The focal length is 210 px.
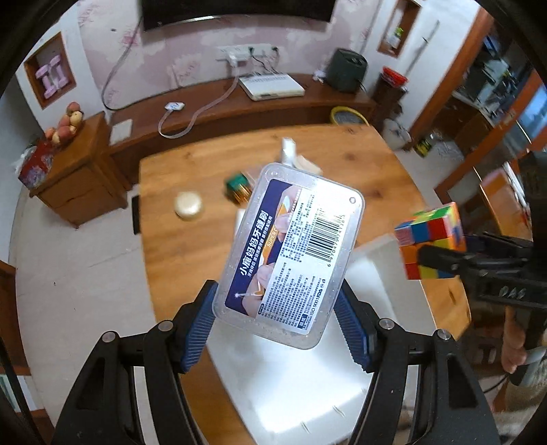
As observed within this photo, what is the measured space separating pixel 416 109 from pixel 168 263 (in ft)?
6.193

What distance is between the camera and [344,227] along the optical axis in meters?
0.096

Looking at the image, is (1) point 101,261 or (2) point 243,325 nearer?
(2) point 243,325

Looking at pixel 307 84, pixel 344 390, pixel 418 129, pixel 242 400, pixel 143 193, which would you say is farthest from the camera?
pixel 418 129

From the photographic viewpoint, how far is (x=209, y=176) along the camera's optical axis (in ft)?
1.264

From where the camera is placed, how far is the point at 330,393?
0.251 metres

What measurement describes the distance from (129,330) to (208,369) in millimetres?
824

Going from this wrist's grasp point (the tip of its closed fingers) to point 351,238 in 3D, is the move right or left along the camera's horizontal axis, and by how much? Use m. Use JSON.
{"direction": "right", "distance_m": 0.037}

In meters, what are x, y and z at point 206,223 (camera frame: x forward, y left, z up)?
(0.345, 0.115, 0.009)

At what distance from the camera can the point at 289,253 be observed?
0.095 m

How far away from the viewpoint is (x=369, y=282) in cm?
33.9

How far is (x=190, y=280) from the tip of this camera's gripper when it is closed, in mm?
221

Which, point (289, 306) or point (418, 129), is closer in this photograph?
point (289, 306)

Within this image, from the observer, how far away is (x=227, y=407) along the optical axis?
0.745 ft

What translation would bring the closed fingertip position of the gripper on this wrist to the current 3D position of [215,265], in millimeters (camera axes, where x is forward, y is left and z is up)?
(188, 91, -23)

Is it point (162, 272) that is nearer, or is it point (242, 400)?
point (242, 400)

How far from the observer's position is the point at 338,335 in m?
0.294

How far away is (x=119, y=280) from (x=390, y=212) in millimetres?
1168

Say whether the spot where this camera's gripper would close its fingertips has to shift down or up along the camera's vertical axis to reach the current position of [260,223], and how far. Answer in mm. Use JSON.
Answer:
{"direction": "up", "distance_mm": 37}

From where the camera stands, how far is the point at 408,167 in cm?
144.6

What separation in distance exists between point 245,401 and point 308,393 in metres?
0.128

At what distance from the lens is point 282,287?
93 millimetres

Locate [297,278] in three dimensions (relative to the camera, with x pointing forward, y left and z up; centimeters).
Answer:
(9.3, -1.0, -2.2)

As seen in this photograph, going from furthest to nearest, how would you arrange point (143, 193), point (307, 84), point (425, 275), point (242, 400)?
point (307, 84)
point (143, 193)
point (242, 400)
point (425, 275)

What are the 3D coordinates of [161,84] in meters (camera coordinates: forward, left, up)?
(0.881, 0.659, 0.840)

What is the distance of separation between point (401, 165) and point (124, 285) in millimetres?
1241

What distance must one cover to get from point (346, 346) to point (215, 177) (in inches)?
15.02
